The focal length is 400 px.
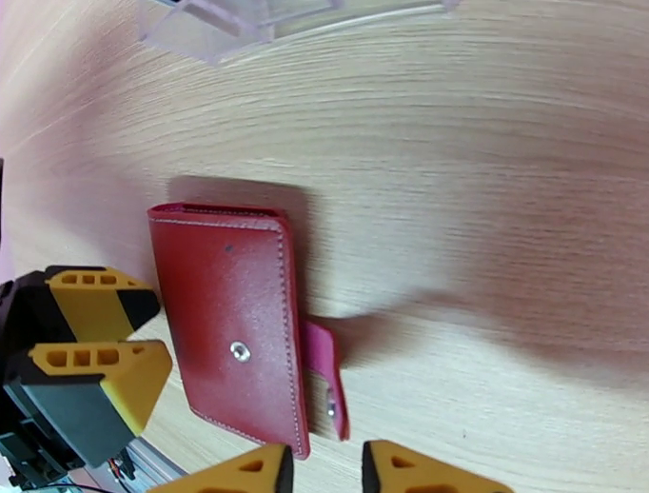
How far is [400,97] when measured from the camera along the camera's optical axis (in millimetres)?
107

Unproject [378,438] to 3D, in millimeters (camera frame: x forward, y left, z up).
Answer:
(144, -21, -75)

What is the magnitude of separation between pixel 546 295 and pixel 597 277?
0.63 inches

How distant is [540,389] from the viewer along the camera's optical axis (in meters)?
0.10

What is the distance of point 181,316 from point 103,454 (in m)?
0.08

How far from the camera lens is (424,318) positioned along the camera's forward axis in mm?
120

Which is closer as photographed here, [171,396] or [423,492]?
[423,492]

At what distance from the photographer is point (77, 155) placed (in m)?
0.23

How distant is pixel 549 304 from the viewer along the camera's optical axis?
0.10m

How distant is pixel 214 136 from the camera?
0.495ft

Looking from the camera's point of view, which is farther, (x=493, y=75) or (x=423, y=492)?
(x=493, y=75)

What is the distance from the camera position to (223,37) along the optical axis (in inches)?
4.50

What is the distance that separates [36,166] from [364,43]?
1.141ft

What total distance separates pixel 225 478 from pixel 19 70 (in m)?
0.47

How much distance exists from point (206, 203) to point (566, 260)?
135 mm

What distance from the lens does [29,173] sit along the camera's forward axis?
0.32m

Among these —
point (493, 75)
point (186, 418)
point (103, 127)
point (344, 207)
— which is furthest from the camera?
point (186, 418)

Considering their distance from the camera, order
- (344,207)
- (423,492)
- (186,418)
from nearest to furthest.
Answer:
1. (423,492)
2. (344,207)
3. (186,418)

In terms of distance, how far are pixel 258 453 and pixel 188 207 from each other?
0.373 feet

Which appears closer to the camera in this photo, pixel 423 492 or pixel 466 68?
pixel 423 492

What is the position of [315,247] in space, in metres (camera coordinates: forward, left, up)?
(0.137, 0.003, 0.000)

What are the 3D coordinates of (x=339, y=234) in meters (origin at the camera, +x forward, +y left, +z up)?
(0.130, -0.005, 0.004)

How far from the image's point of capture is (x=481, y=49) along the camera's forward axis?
8.9cm
